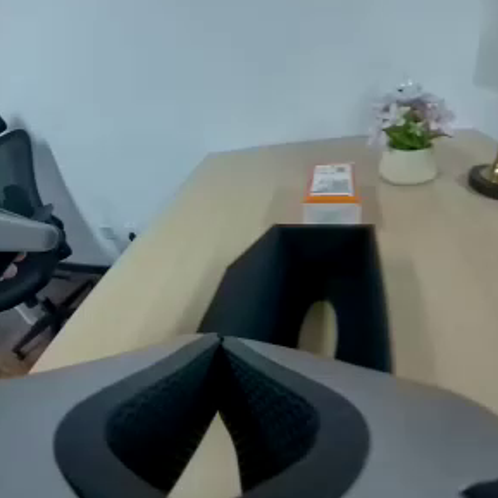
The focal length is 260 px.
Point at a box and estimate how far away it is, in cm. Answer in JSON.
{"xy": [331, 202], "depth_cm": 37.8}
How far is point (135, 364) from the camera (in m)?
0.079
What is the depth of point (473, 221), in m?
0.350
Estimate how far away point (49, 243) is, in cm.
17.8
